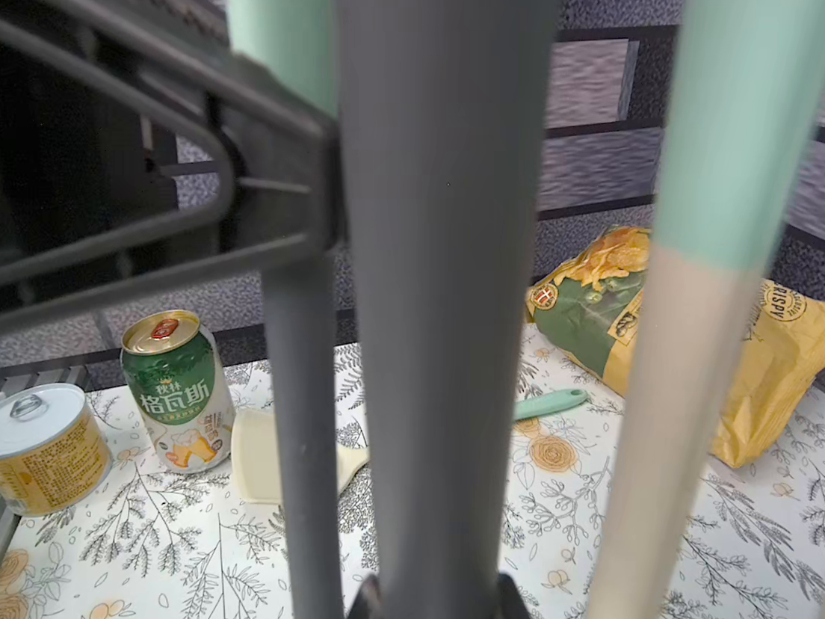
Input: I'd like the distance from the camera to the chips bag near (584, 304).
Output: Approx. 0.479 meters
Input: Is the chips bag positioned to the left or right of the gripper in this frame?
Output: Right
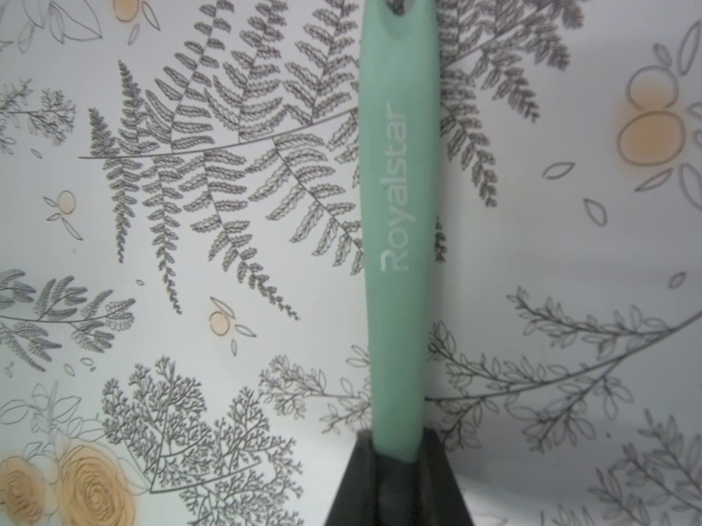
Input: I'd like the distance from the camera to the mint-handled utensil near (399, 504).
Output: Approx. 0.083 meters
